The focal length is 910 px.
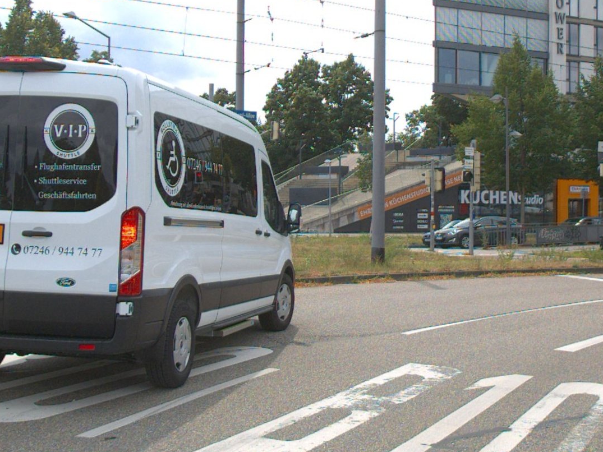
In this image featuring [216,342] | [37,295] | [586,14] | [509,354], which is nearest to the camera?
[37,295]

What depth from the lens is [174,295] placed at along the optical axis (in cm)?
725

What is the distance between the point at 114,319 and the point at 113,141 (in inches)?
47.5

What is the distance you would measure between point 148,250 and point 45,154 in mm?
999

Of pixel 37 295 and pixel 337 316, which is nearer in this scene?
pixel 37 295

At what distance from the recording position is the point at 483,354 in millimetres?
10039

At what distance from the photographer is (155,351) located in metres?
7.10

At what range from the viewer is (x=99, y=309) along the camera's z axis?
647cm

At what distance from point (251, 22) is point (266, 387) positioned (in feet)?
73.6

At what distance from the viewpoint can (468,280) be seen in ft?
62.6

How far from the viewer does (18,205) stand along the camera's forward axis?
6.67 metres

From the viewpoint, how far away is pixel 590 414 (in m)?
7.25

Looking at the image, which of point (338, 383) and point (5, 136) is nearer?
point (5, 136)

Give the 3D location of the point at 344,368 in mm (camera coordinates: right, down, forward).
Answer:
(423, 1339, 9025)

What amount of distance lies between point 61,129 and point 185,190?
1338 millimetres

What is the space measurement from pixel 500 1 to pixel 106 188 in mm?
66116

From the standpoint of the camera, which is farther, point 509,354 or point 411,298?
point 411,298

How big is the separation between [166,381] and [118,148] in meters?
1.87

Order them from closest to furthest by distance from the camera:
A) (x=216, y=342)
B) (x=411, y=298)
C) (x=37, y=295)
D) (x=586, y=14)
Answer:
1. (x=37, y=295)
2. (x=216, y=342)
3. (x=411, y=298)
4. (x=586, y=14)

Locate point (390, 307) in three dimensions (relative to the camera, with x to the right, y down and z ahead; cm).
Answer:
(138, 121, 1412)

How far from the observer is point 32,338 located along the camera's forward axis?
6.46 meters

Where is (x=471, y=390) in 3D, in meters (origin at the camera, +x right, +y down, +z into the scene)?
(1.49, 1.38, 7.96)

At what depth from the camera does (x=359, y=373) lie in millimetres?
8712
